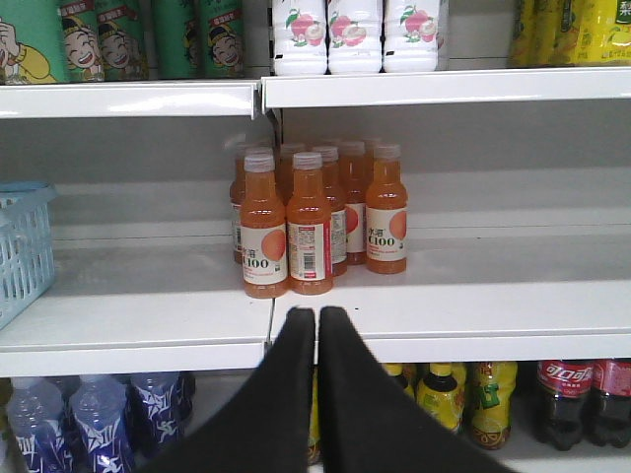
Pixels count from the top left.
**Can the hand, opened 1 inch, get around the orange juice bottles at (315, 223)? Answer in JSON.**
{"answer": false}

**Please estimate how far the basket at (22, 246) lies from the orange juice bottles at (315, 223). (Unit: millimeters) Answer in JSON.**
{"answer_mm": 382}

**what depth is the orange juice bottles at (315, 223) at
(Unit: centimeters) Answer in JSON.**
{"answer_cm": 65}

